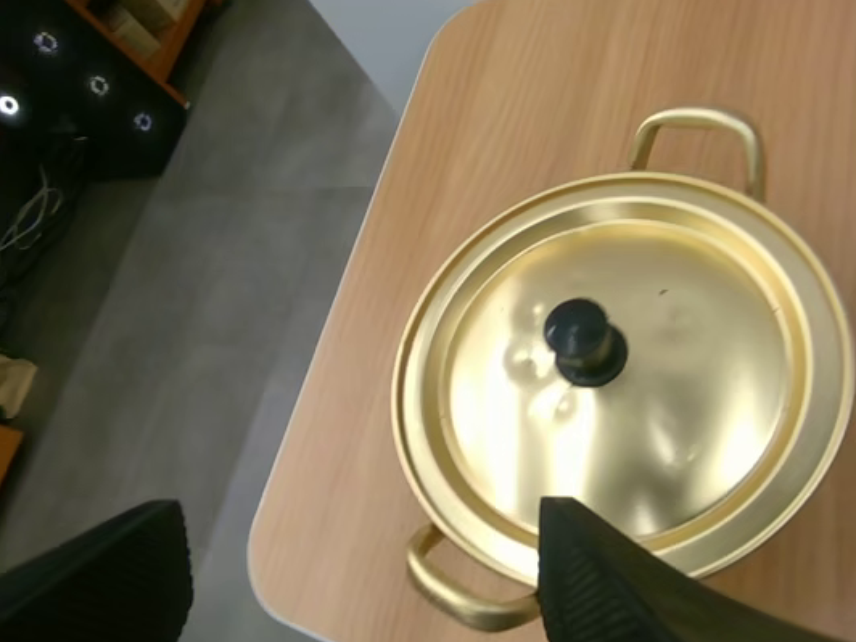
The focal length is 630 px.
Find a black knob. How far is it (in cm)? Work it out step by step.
Location: (588, 346)
Edge pixels: (555, 357), (613, 328)
Span in pixels = √((613 - 555)² + (357 - 328)²) = 65 px
True span ≈ 2.2 cm
Distance = focal length · true span / span in pixels = 630 · 2.2 / 65 = 21.3 cm
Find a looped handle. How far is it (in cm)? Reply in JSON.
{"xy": [681, 116], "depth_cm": 24.6}
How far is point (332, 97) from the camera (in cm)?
172.0
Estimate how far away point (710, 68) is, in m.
0.348
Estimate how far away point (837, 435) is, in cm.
19.2
